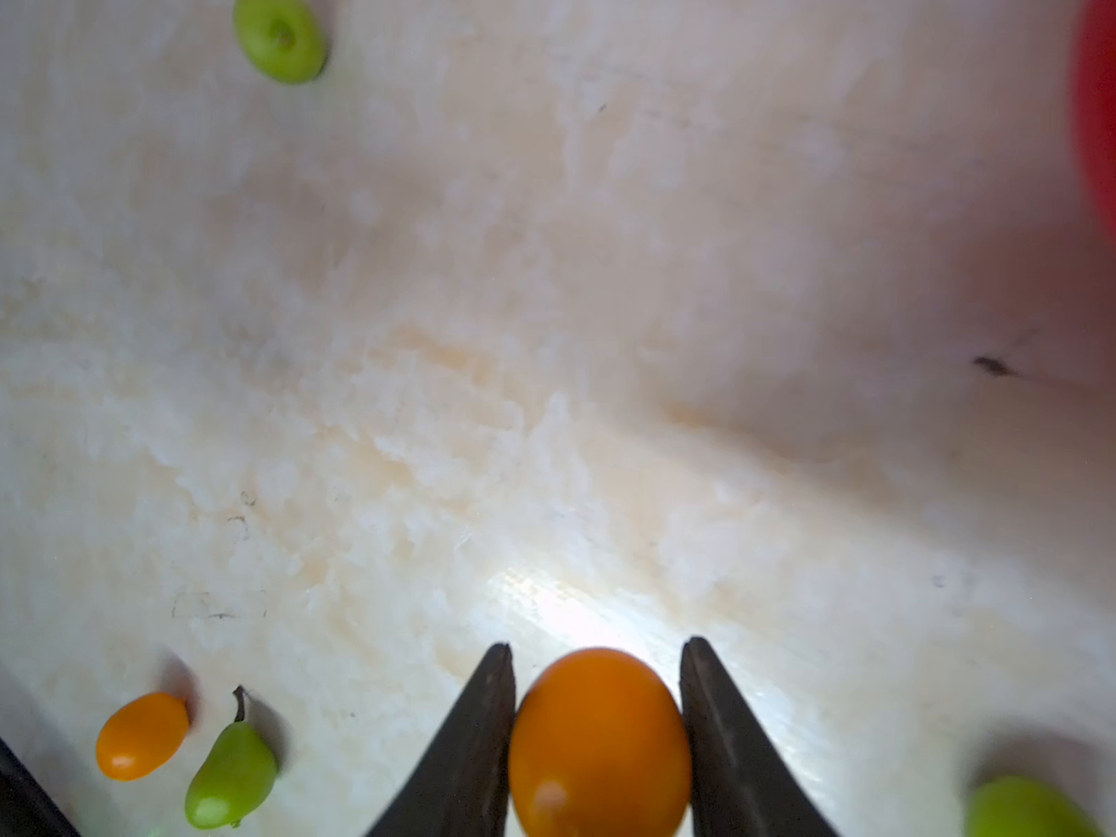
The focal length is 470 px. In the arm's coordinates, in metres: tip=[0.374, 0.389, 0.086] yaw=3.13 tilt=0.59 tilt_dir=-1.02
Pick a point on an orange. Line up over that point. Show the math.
Orange: at (600, 751)
Spot straight below the gripper: (594, 665)
Gap right in the image ≈ 0.008 m
Gap up in the image ≈ -0.002 m
Image right, in the arm's axes = (cos(yaw), sin(yaw)) = (cos(3.13), sin(3.13)) = (-1.000, 0.012)
Image up, in the arm's axes = (-sin(yaw), cos(yaw)) = (-0.012, -1.000)
Move = gap right × image right + gap up × image up = 0.008 × (-1.000, 0.012) + (-0.002) × (-0.012, -1.000) = (-0.008, 0.002) m
New position = tip + move = (0.374, 0.389) + (-0.008, 0.002) = (0.366, 0.391) m
Distance to move = √((-0.008)² + 0.002²) = 0.008 m
Lined up before the move (within 0.02 m)? 0.008 < 0.02, so yes
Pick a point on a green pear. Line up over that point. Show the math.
Green pear: at (237, 774)
Spot straight below the gripper: (594, 665)
Gap right in the image ≈ -0.186 m
Gap up in the image ≈ -0.101 m
Image right, in the arm's axes = (cos(yaw), sin(yaw)) = (cos(3.13), sin(3.13)) = (-1.000, 0.012)
Image up, in the arm's axes = (-sin(yaw), cos(yaw)) = (-0.012, -1.000)
Move = gap right × image right + gap up × image up = -0.186 × (-1.000, 0.012) + (-0.101) × (-0.012, -1.000) = (0.187, 0.099) m
New position = tip + move = (0.374, 0.389) + (0.187, 0.099) = (0.561, 0.488) m
Distance to move = √(0.187² + 0.099²) = 0.212 m
Lined up before the move (within 0.02 m)? 0.212 ≥ 0.02, so no
